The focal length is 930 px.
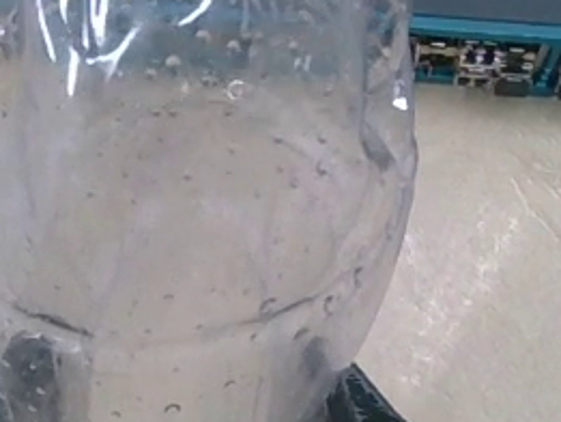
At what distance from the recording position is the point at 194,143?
7.5 cm

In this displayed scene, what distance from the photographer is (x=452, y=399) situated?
325mm

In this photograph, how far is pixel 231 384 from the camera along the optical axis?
8.6 cm

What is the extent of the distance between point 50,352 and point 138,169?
0.063ft

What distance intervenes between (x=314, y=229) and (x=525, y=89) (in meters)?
0.287

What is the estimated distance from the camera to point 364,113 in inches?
3.48

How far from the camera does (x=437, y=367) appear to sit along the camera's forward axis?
32.9 cm

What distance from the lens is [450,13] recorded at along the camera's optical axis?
0.332 m

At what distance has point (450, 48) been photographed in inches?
13.53

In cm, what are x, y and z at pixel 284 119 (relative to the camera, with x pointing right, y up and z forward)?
(0.0, 0.8, 7.9)

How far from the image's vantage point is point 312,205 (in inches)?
3.28

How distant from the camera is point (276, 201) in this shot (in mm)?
81

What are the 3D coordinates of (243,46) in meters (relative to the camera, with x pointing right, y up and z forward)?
(-0.003, 0.014, 0.076)

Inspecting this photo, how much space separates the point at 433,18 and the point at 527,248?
90 millimetres

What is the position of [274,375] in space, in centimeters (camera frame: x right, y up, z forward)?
(-0.1, -1.6, 8.9)

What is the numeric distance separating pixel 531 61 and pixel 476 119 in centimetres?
3.3

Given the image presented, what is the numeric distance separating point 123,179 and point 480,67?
0.940 ft
